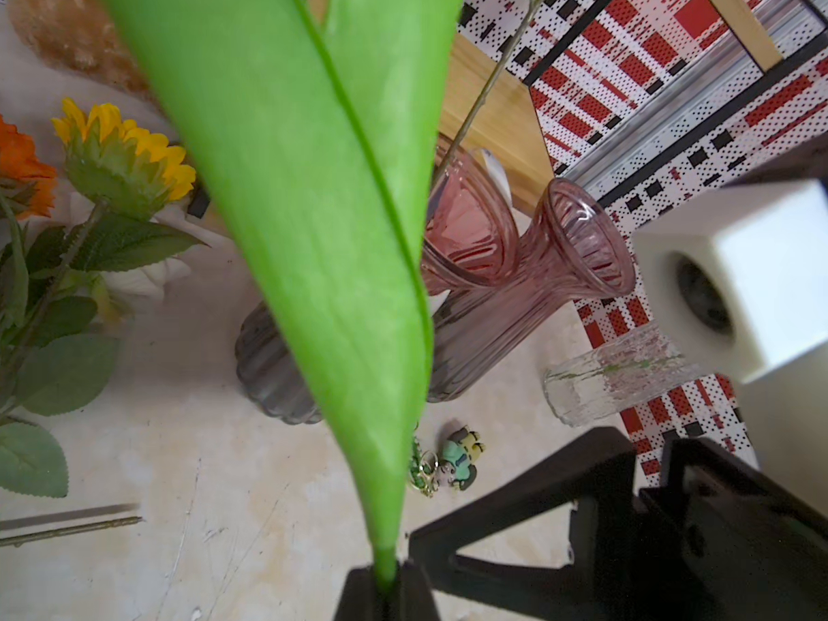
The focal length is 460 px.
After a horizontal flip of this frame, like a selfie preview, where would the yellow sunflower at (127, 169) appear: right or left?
right
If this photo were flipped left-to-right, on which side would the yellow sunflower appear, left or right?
right
